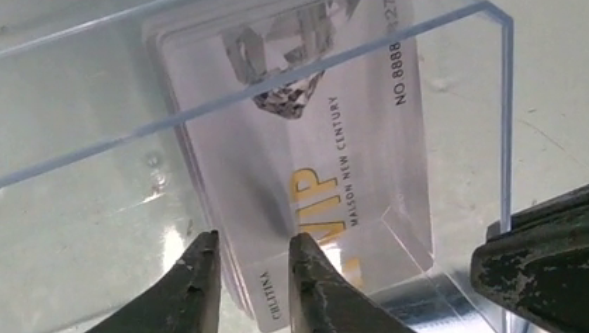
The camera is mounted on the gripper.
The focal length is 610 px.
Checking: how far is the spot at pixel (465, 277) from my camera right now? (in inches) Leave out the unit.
9.1
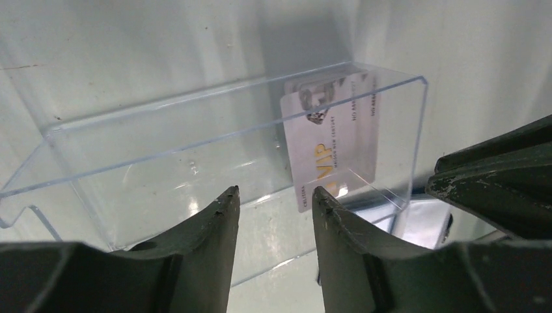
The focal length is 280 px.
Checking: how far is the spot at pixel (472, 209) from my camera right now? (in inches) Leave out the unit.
6.1
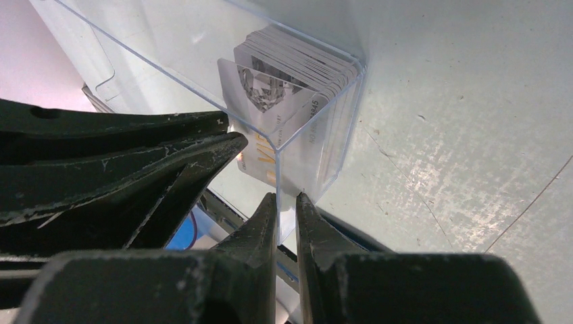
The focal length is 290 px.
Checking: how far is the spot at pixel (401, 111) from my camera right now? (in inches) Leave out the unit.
5.1
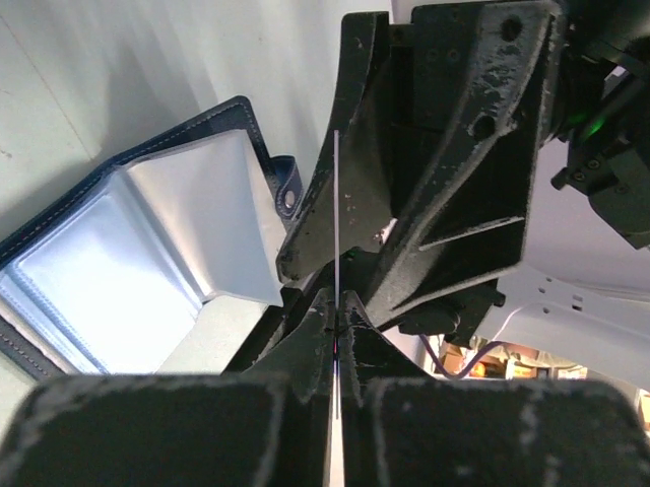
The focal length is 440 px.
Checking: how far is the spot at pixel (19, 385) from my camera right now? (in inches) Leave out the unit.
7.1
